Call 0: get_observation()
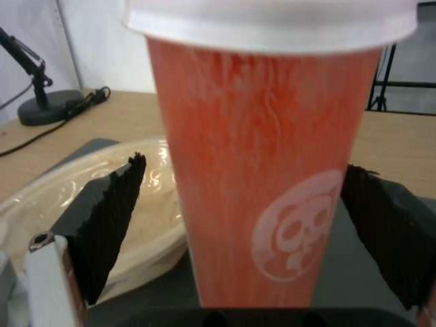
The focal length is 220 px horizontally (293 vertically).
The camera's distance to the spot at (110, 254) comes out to 0.091 meters.
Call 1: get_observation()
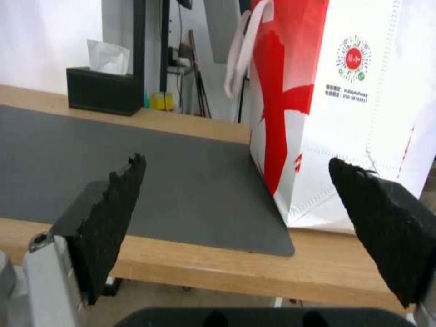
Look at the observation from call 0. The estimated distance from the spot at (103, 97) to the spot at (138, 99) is 0.101 meters.
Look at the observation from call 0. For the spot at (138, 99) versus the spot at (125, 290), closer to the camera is the spot at (125, 290).
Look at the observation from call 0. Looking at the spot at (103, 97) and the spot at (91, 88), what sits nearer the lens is the spot at (103, 97).
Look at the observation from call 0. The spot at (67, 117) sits 0.530 meters from the camera.
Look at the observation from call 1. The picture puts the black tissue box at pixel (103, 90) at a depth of 0.713 meters.
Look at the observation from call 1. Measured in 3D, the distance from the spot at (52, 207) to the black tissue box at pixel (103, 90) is 0.461 meters.
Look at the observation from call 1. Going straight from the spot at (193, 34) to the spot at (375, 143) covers 2.838 meters.
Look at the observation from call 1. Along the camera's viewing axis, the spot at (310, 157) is 0.333 meters out.
